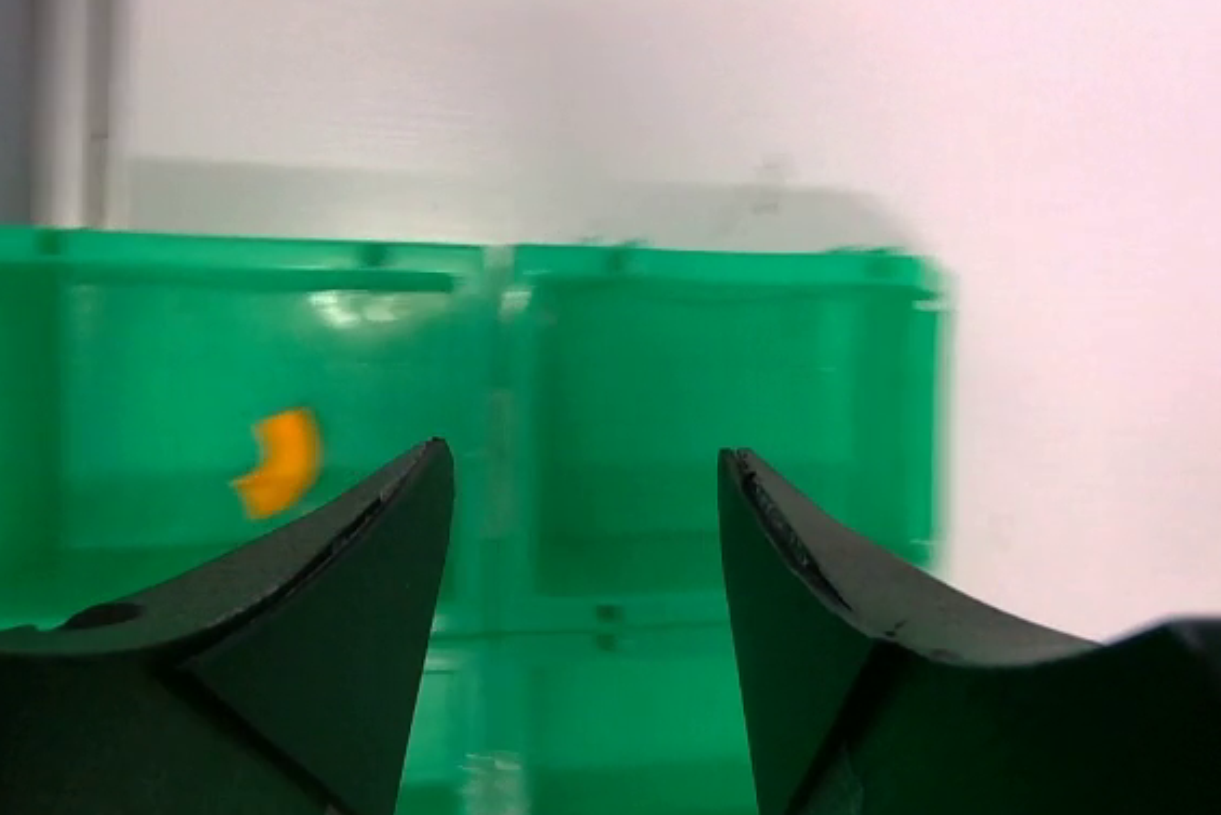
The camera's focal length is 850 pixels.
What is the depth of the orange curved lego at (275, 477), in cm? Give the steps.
Physical span ≈ 4.3 cm
Endpoints: (259, 518), (302, 410)
Span in the image = √((302 − 259)² + (518 − 410)²) = 116 px
Depth = focal length × physical span ÷ span in the image = 850 × 4.3 ÷ 116 = 31.5 cm
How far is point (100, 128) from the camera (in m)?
0.309
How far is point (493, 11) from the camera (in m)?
0.331
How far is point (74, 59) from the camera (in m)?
0.307
